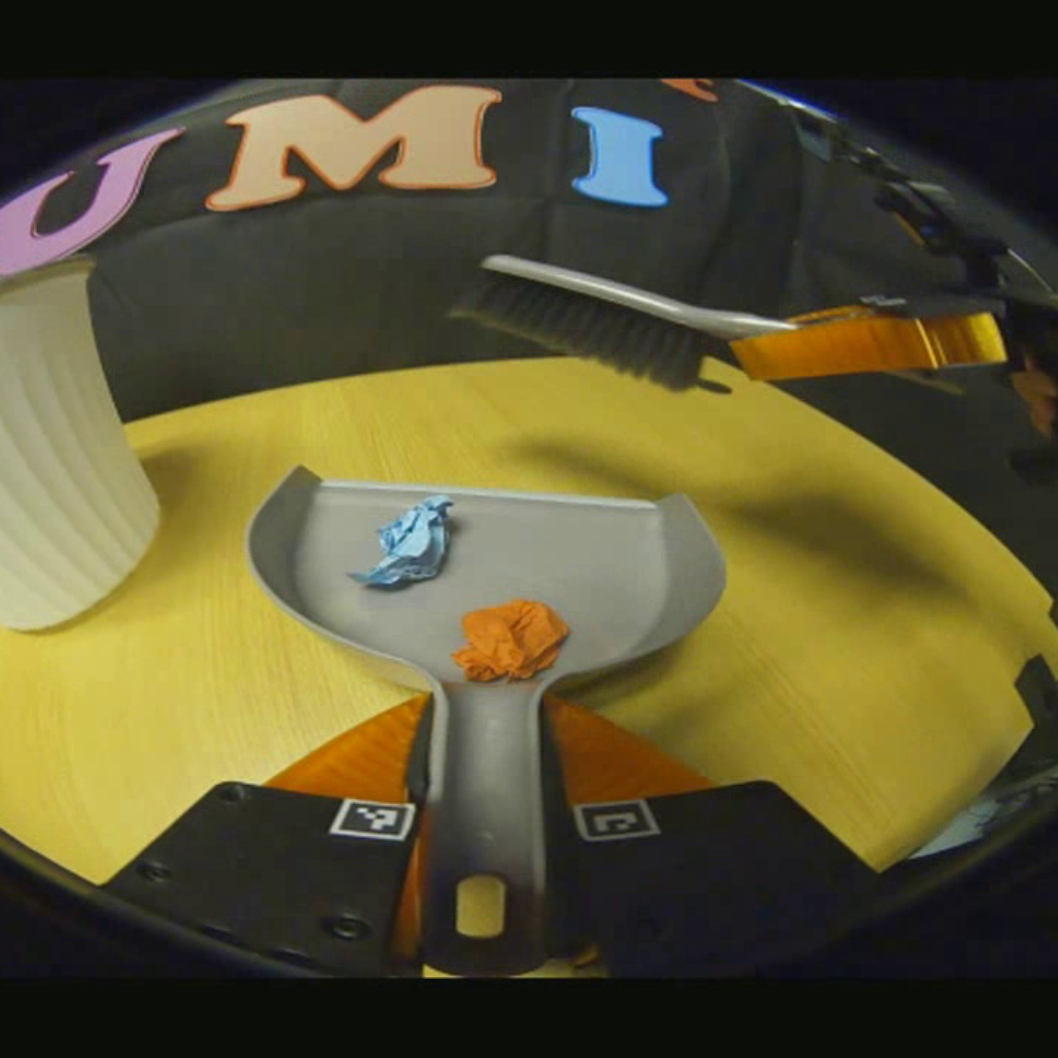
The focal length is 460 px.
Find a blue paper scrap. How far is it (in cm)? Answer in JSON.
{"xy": [409, 541], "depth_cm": 20.7}
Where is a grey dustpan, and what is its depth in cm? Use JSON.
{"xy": [585, 551], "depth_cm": 22.6}
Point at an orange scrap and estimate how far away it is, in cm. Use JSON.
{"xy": [509, 639], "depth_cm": 16.9}
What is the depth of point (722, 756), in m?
0.143
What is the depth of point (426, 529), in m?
0.210
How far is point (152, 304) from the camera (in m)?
0.310
